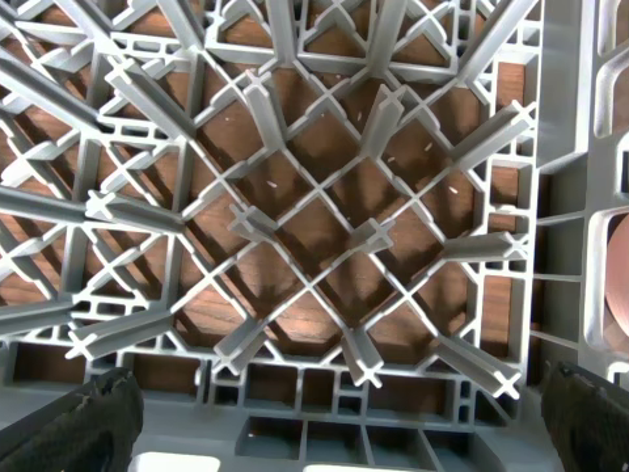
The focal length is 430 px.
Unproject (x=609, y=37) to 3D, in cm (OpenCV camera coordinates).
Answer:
(14.2, -9.5, 19.5)

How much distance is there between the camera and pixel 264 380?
25.2cm

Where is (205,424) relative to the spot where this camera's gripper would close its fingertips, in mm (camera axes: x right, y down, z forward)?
(-59, 61, 123)

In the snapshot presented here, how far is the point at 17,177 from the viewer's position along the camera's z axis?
0.247 metres

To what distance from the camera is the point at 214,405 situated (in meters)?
0.240

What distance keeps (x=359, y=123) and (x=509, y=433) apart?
7.74 inches

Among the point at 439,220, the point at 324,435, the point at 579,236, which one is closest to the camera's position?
the point at 579,236

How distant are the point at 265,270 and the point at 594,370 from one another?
0.576ft

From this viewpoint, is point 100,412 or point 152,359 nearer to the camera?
point 100,412

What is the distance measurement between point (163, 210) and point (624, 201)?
8.37 inches

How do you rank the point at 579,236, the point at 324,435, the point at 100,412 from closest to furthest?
1. the point at 100,412
2. the point at 579,236
3. the point at 324,435

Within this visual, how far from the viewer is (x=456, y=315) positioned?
25.3 centimetres

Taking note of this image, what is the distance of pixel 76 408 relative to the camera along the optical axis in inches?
3.04

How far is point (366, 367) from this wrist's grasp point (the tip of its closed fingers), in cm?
7.1

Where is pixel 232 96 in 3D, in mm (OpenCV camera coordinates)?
(-47, -82, 252)

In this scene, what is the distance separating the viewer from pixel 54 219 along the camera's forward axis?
0.218 metres

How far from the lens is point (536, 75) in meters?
0.249

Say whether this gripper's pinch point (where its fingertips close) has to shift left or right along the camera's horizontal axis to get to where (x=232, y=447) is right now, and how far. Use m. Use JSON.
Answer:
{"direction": "left", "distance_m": 0.041}

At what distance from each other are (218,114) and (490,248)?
17.6 centimetres

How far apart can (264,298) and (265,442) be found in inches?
3.09

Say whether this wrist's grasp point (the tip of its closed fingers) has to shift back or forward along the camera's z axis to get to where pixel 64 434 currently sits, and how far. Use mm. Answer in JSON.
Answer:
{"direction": "back", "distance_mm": 21}

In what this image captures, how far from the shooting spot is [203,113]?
24.9cm

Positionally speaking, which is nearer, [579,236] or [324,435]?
[579,236]

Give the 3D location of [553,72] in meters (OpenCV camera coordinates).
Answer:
(0.136, -0.093, 0.233)

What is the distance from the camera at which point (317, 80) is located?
24.4 cm

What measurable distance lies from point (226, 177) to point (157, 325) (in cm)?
8.6

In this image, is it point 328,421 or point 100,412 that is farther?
point 328,421
